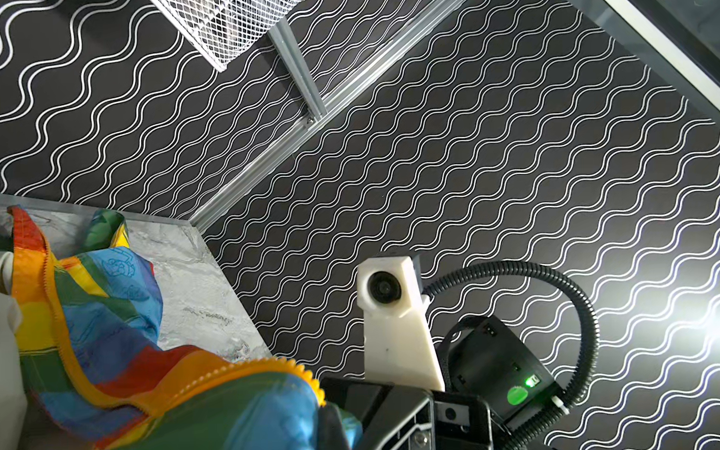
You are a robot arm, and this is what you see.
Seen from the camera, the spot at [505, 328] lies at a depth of 0.248 m.
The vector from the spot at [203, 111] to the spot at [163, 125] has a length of 0.068 m.
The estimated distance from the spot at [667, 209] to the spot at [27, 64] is 0.942 m.
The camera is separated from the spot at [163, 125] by 0.459 m.
